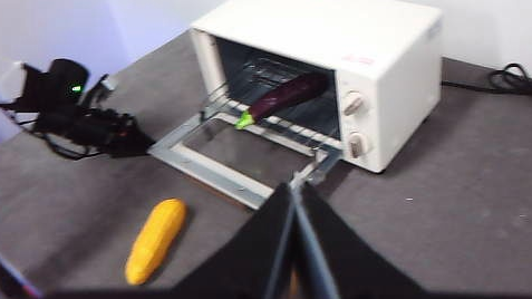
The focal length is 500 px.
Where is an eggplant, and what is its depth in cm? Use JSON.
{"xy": [288, 95], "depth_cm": 79.6}
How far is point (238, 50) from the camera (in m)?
0.909
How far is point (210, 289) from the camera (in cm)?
7.8
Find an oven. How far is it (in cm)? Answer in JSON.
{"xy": [377, 59], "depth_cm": 67.6}
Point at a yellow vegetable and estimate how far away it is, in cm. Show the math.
Position in the image: (156, 240)
Opposite edges: (138, 232), (170, 251)
Size in pixels = √((170 - 138)² + (251 - 232)²) = 37 px
Physical size ≈ 5.1 cm
Distance from the camera = focal length · physical size / size in pixels = 500 · 5.1 / 37 = 68.9 cm
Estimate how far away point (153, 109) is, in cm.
99.5
